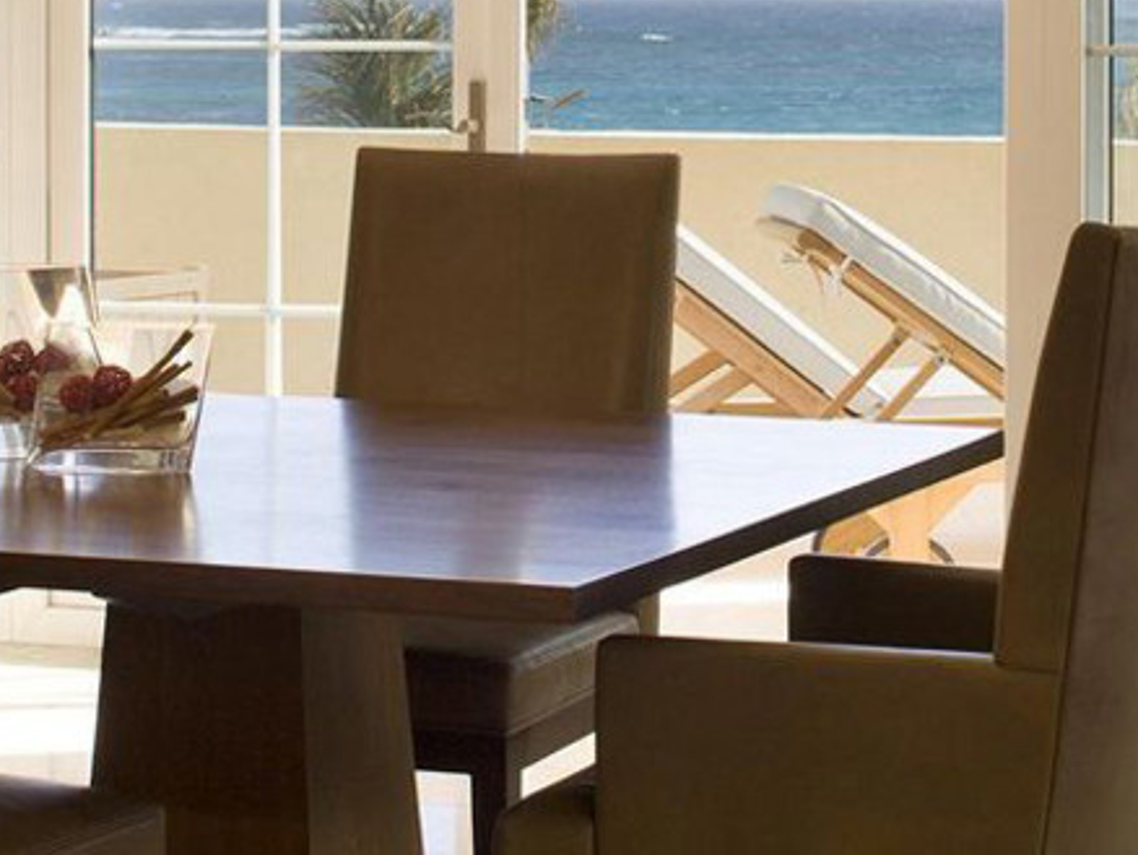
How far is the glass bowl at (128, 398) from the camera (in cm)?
270.1
